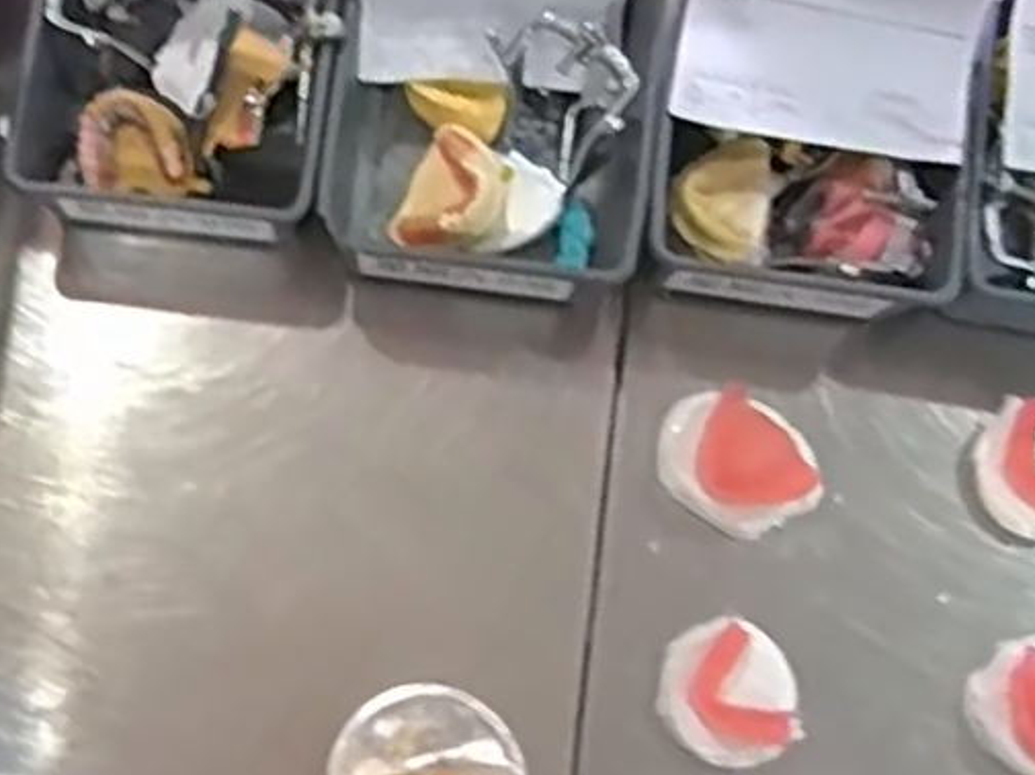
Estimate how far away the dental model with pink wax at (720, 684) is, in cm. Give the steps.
Edge pixels: (732, 616), (732, 770)
Actual size ≈ 7.9 cm
Apparent size = 770 − 616 = 154 px
Focal length ≈ 1250 px
Distance from the camera = focal length × actual size / apparent size = 1250 × 7.9 / 154 = 64.1 cm
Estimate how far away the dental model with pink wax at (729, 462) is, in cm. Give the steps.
Edge pixels: (673, 405), (804, 513)
Actual size ≈ 9.0 cm
Apparent size = √((804 − 673)² + (513 − 405)²) = 170 px
Distance from the camera = focal length × actual size / apparent size = 1250 × 9.0 / 170 = 66.2 cm
